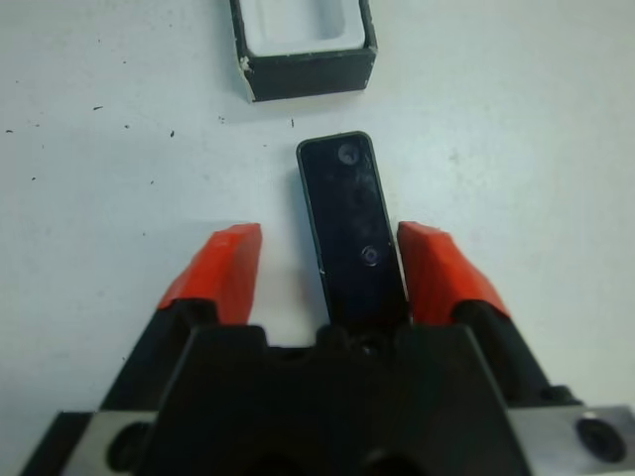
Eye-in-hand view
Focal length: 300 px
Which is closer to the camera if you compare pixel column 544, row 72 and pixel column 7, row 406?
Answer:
Pixel column 7, row 406.
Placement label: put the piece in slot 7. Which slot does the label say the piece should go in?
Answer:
Slot 7
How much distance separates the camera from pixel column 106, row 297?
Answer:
106 millimetres.
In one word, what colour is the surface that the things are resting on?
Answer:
White
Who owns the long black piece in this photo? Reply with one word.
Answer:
Unknown
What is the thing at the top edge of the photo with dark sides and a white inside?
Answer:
It looks like a small open box, only partly in view.
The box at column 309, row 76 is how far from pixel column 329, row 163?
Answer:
33 millimetres.
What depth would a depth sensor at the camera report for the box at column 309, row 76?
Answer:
107 millimetres.
